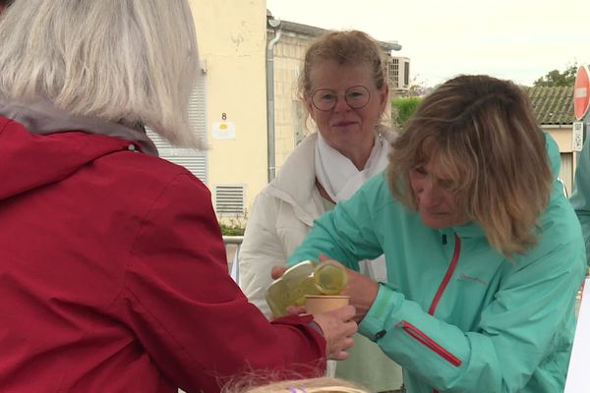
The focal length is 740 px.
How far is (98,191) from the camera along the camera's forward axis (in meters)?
1.15

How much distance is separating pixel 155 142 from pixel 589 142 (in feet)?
6.04

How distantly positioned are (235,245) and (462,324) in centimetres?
295

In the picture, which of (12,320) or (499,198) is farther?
(499,198)

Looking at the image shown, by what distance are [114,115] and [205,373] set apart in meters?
0.46

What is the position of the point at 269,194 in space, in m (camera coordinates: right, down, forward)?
(-0.08, -0.01, 2.42)

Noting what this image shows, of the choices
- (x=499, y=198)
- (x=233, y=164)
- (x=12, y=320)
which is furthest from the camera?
(x=233, y=164)

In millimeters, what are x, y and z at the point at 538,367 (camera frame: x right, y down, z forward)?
(548, 386, 1674)

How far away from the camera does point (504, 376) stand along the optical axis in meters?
1.58

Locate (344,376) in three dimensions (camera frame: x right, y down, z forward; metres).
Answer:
(0.16, 0.58, 2.38)

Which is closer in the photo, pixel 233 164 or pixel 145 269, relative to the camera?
pixel 145 269

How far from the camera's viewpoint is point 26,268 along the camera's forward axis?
1125 mm

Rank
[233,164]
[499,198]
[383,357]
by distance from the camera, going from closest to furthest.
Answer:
[499,198] < [383,357] < [233,164]

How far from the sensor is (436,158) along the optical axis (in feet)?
5.27

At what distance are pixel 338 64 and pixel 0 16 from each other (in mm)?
1335

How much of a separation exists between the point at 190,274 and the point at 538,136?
2.88ft

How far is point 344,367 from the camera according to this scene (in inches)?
94.3

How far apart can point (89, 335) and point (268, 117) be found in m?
3.69

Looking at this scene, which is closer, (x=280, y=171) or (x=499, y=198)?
(x=499, y=198)

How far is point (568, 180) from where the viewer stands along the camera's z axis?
7801 millimetres

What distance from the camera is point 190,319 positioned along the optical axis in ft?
3.91

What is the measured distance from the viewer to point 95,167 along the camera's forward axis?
3.87 feet

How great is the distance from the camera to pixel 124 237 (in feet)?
3.74
